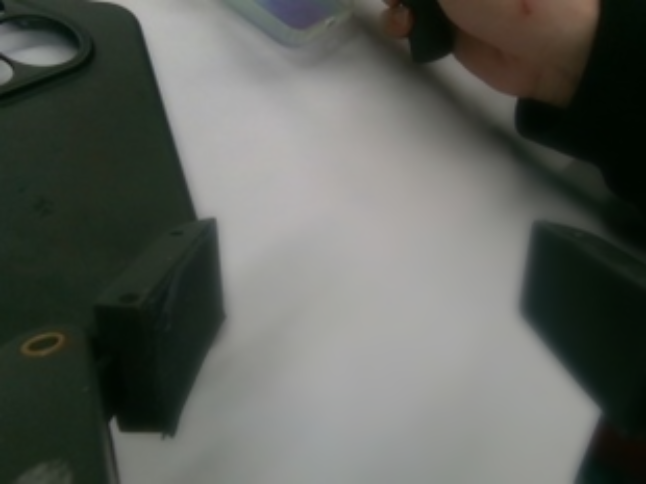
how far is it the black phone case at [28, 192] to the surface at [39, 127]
2.8 cm
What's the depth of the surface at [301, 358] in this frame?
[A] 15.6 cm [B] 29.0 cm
A
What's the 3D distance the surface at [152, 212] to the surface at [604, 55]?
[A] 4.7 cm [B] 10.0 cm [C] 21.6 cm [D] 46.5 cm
C
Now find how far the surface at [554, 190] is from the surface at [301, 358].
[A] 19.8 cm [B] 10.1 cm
A
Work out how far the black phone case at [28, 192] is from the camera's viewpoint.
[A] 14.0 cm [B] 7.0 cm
A
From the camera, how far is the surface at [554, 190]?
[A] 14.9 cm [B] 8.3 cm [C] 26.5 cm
C
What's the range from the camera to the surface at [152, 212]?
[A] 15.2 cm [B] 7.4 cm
A
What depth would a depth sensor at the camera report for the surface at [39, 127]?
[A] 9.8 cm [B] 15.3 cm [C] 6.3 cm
B
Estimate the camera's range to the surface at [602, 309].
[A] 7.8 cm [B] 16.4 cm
A
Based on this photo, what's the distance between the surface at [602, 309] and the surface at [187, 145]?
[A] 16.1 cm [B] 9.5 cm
A
